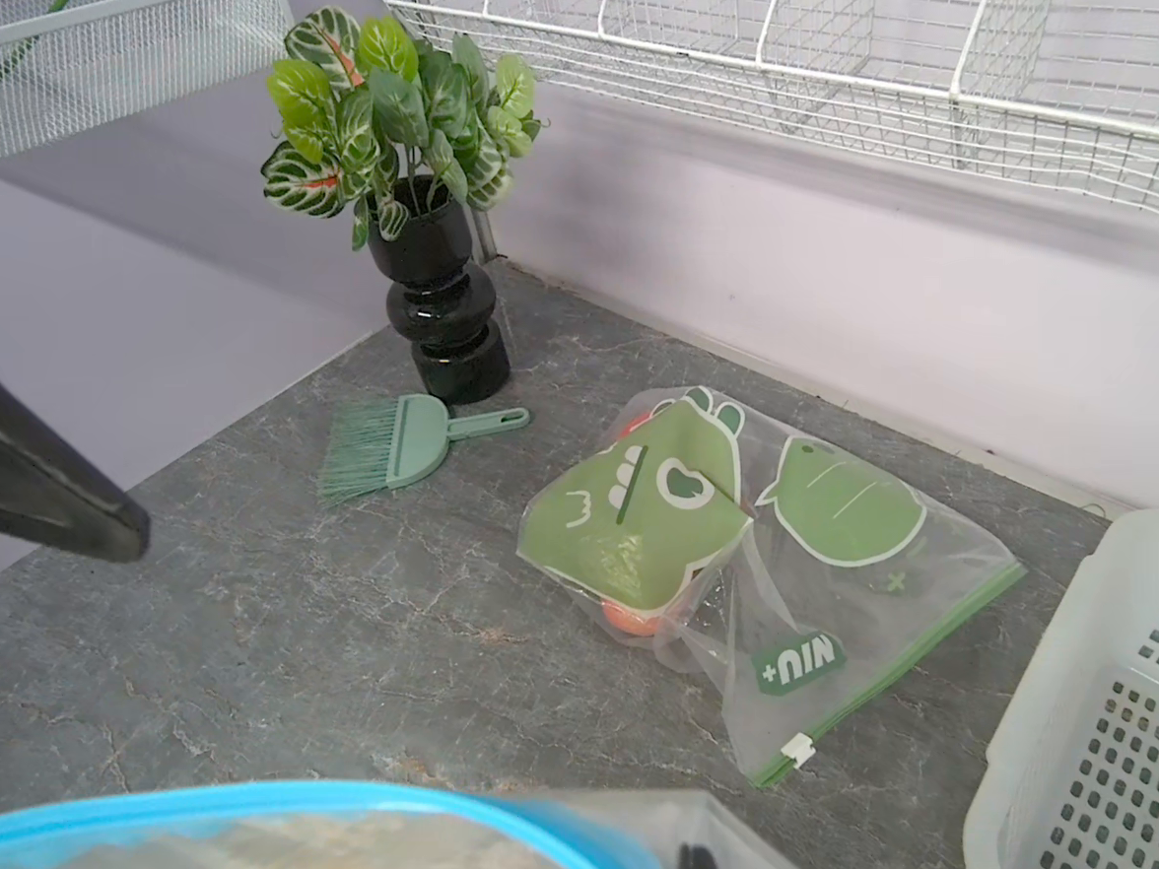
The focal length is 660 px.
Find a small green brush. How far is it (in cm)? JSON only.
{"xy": [388, 443], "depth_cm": 64.5}
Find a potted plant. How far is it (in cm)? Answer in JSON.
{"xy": [410, 147], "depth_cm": 51.2}
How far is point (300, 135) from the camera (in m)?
0.447
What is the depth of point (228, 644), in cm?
51.4
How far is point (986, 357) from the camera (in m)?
0.545
